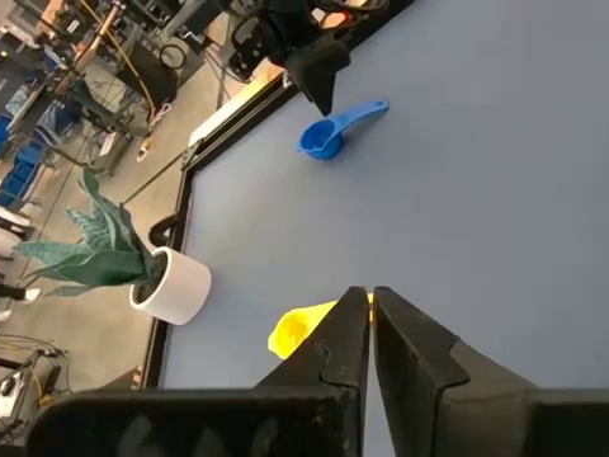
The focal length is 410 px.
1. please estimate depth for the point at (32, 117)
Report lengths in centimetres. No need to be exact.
484
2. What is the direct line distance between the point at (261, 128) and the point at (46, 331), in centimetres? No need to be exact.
406
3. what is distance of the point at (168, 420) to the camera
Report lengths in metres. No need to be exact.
0.04
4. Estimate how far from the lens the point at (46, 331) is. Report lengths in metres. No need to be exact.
3.93
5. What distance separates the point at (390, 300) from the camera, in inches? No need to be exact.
4
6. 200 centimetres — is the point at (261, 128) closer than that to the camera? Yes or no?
yes
